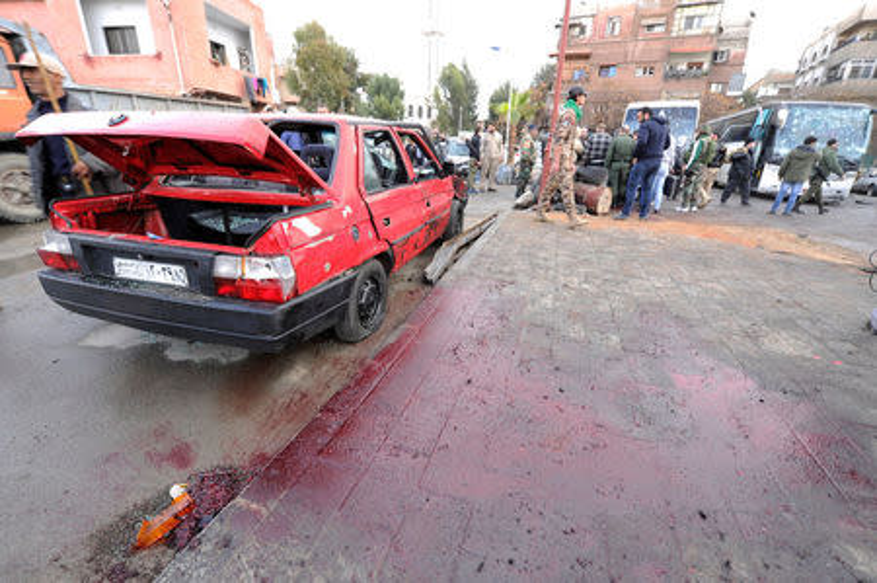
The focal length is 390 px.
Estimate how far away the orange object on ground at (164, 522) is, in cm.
151.3
